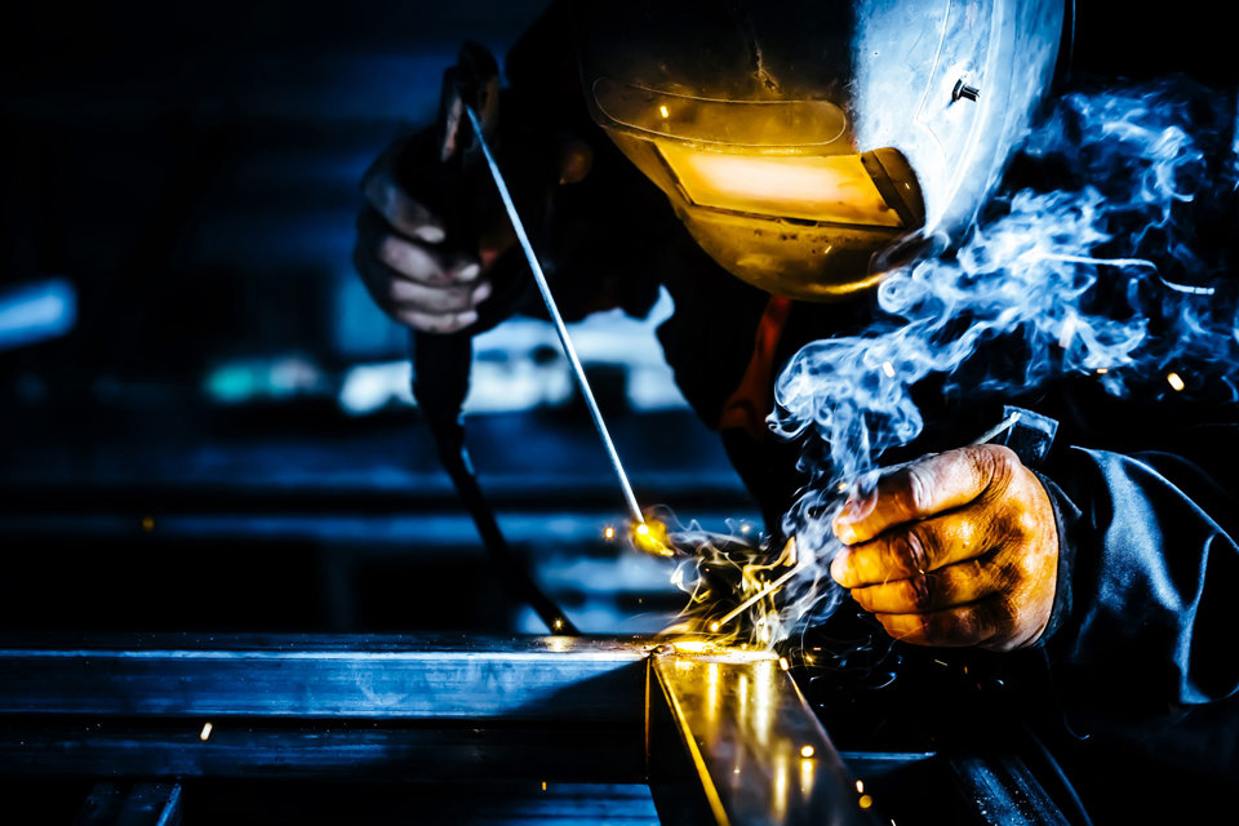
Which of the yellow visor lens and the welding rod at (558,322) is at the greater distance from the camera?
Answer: welding rod
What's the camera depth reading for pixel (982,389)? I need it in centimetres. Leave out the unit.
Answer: 56.6
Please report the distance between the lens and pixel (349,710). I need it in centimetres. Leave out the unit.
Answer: 42.5
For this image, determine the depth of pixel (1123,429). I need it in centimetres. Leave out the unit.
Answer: 53.0
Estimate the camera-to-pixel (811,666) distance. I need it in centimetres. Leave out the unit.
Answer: 46.4
